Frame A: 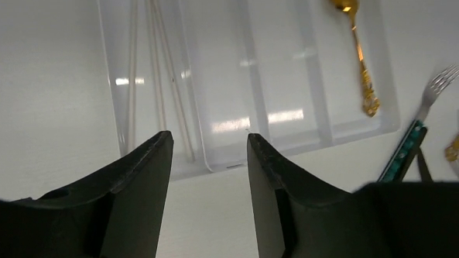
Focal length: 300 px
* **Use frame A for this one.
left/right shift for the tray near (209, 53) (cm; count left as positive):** +0.9
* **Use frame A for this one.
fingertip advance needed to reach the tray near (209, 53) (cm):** 19.6
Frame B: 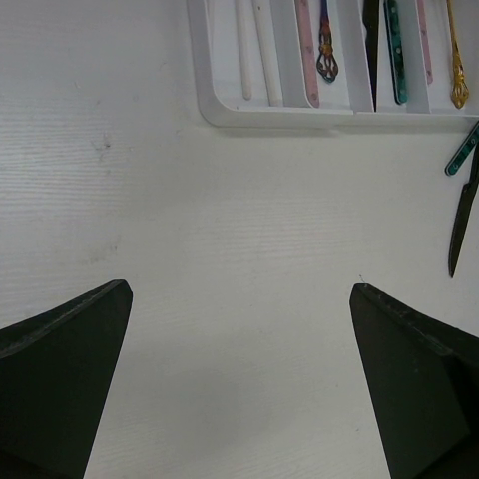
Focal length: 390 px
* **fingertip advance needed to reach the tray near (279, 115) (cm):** 21.9
